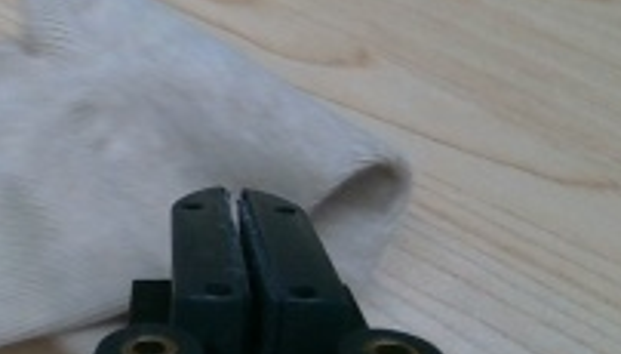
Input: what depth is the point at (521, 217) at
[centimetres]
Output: About 15.8 cm.
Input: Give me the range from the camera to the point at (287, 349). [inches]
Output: The depth is 2.9 in.
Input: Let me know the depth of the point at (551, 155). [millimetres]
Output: I'd estimate 169 mm.
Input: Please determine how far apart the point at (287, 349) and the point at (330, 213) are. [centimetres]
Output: About 3.9 cm.
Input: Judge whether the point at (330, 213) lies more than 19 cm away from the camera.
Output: no
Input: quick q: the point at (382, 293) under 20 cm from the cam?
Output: yes
